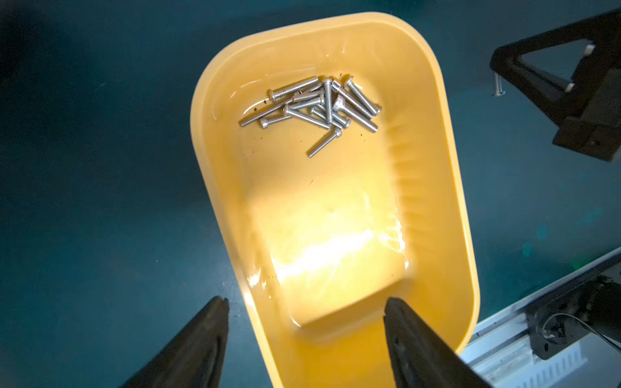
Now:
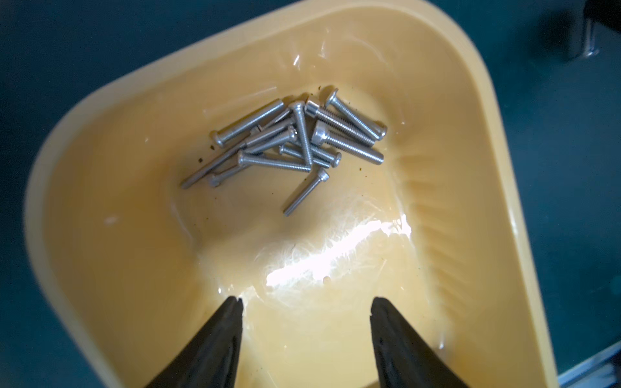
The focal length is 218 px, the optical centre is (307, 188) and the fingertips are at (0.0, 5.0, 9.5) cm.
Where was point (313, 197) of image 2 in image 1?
[328, 148]
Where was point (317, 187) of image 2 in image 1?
[332, 141]
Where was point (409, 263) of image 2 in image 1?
[390, 208]
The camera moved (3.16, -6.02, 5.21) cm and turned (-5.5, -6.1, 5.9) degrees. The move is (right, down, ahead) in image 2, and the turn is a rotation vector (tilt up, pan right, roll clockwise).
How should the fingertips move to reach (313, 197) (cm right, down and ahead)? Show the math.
Match in image 1: (328, 148)
Lens distortion: small
Without the rotation = (328, 148) rotated by (5.5, 6.1, -5.9) degrees = (347, 122)
Disparity in y = 122 − 197 = -75 px
Pixels from centre = 122 − 188 = -66 px
Depth = (focal length × move down − pixels from centre × move ahead) / disparity = (218 × (-6.02) − (-66) × 5.21) / (-75) = (-1312.36 − (-343.86)) / (-75) = -968.5 / (-75) = 12.9 cm
Right of the camera = (x − centre x) × depth / focal length = (313 − 307) × 12.9 / 218 = 0.4 cm
Down from the camera = (y − centre y) × depth / focal length = (197 − 188) × 12.9 / 218 = 0.5 cm
Offset = (right, down, depth) − fingertips = (0.4, 0.5, 12.9) − (0.0, 5.0, 9.5) = (0.4, -4.5, 3.4) cm
Between the fingers? no
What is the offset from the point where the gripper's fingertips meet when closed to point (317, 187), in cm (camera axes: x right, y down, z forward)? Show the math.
Match in image 1: (332, 141)
Lens distortion: small
Without the rotation = (332, 141) rotated by (5.5, 6.1, -5.9) degrees = (351, 114)
Disparity in y = 114 − 187 = -73 px
Pixels from centre = 114 − 188 = -74 px
Depth = (focal length × move down − pixels from centre × move ahead) / disparity = (218 × (-6.02) − (-74) × 5.21) / (-73) = (-1312.36 − (-385.54)) / (-73) = -926.82 / (-73) = 12.7 cm
Right of the camera = (x − centre x) × depth / focal length = (317 − 307) × 12.7 / 218 = 0.6 cm
Down from the camera = (y − centre y) × depth / focal length = (187 − 188) × 12.7 / 218 = -0.1 cm
Offset = (right, down, depth) − fingertips = (0.6, -0.1, 12.7) − (0.0, 5.0, 9.5) = (0.6, -5.1, 3.2) cm
Between the fingers? no
